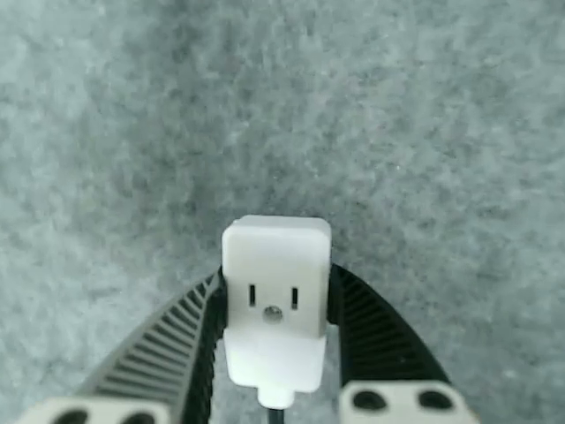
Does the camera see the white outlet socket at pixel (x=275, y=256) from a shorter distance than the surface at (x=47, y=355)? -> yes
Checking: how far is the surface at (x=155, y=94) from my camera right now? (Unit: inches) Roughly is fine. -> 5
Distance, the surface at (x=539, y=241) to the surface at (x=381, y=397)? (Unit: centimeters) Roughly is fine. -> 8
